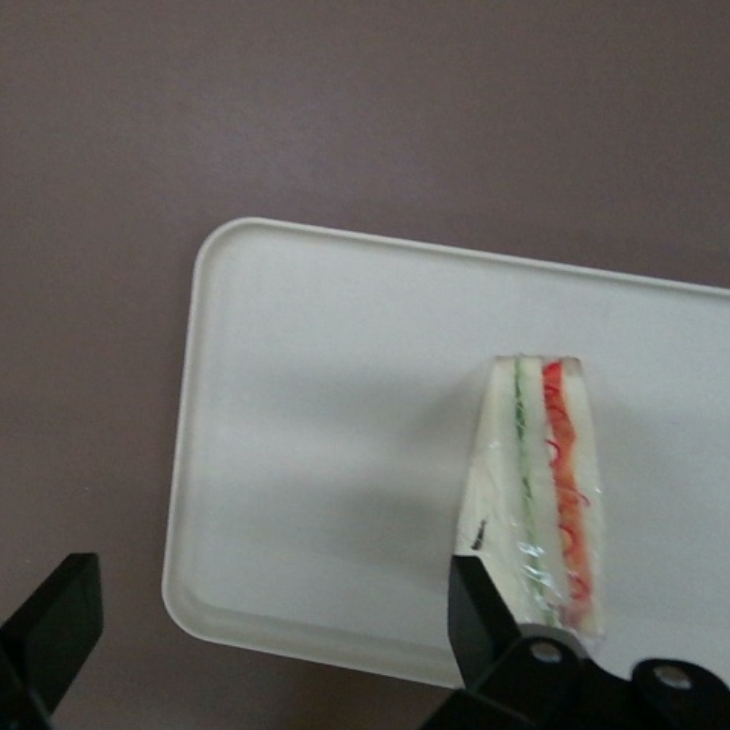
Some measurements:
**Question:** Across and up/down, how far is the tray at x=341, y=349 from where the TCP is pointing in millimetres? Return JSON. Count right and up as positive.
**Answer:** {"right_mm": 24, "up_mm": 35}

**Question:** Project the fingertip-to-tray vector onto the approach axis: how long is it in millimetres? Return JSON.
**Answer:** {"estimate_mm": 190}

